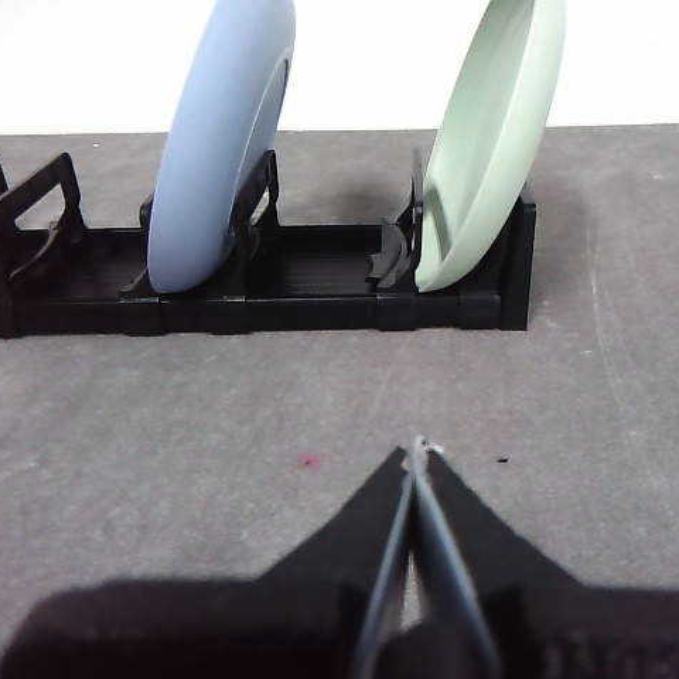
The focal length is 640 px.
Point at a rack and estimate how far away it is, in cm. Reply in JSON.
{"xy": [68, 276], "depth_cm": 43.6}
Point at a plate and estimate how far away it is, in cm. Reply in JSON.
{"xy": [229, 109], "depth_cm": 29.6}
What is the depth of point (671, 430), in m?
0.311
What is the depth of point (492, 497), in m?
0.278
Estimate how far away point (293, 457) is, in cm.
29.7
